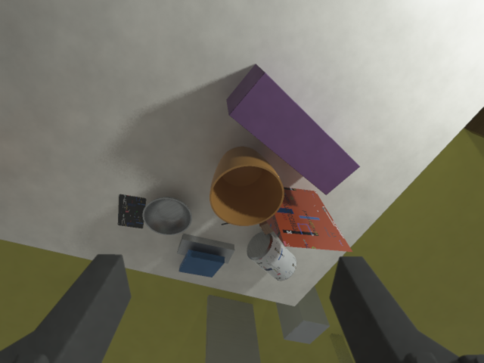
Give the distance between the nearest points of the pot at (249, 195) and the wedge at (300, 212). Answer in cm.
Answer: 0.6 cm
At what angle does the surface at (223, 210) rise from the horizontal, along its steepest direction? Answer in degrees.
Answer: 85°
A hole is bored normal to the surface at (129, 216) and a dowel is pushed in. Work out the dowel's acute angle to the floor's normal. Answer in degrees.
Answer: 0°
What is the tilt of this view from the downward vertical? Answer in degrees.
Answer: 32°
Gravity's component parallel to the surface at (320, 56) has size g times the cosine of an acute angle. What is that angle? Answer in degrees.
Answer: 90°
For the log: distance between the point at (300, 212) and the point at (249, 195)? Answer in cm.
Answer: 10.6 cm
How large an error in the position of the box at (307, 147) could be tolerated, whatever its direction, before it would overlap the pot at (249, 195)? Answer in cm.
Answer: 2.2 cm
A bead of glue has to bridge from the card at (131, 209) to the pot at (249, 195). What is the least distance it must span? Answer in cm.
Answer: 16.3 cm
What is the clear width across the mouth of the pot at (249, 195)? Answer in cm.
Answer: 11.9 cm
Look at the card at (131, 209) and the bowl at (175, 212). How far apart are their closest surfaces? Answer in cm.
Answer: 1.5 cm
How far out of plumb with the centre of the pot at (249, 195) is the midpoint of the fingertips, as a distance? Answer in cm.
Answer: 16.1 cm
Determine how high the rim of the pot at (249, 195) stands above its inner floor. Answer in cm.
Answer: 10.3 cm
